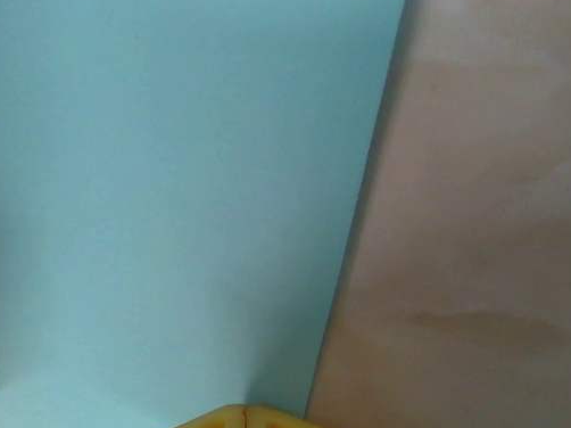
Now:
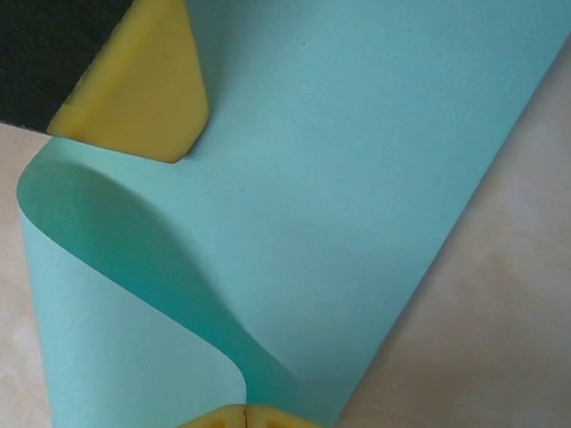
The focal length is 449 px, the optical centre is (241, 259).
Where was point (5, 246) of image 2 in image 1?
out of view
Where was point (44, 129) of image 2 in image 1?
moved
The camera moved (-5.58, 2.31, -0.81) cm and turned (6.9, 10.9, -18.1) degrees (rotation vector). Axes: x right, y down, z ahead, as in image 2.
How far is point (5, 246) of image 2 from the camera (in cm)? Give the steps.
In image 1: out of view, so can't triangulate
Depth by eye ≈ 12.7 cm
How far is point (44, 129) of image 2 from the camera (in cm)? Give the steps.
In image 1: it moved, so can't triangulate
Depth by eye ≈ 7.2 cm
